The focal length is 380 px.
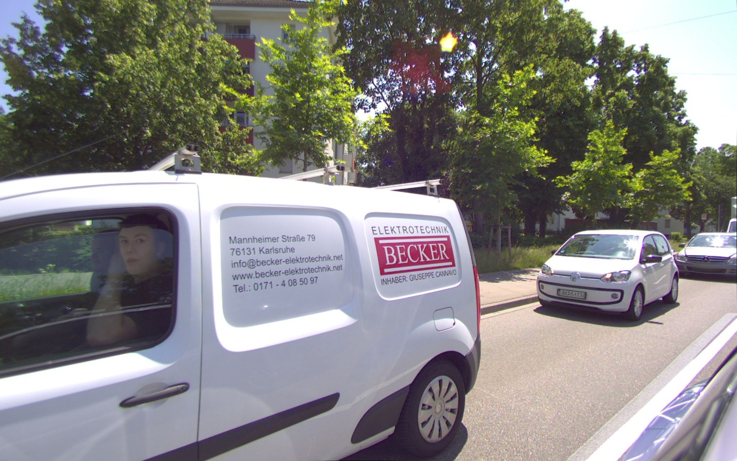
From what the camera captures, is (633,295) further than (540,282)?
No

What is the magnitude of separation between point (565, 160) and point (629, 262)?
19.8 metres

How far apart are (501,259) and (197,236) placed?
12.1 m

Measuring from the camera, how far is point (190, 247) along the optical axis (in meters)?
1.58

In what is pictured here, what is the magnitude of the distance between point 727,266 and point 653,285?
7.23m

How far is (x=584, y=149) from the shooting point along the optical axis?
2305cm

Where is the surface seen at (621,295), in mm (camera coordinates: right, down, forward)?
(4144, 1072, 6119)

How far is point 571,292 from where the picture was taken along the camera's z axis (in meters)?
6.63

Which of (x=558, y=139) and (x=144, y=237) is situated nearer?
(x=144, y=237)

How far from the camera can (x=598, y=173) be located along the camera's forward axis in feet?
57.6

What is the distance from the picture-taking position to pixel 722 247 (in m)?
11.8

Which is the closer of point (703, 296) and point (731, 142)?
point (703, 296)

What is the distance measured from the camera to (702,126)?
3339cm

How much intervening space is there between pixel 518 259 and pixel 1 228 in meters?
13.2

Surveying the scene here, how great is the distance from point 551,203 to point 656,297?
19.4 m

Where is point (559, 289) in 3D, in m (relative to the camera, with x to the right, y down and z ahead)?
(3.50, 1.08, 6.81)

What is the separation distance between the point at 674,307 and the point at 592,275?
2260 millimetres

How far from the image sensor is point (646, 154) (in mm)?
32047

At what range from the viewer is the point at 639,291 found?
620 cm

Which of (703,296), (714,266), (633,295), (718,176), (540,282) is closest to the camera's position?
(633,295)

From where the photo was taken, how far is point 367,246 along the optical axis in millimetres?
2292

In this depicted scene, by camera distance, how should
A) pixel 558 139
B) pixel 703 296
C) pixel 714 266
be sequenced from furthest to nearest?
pixel 558 139, pixel 714 266, pixel 703 296

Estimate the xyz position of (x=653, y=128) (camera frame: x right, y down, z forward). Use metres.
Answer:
(22.97, -7.38, 30.14)
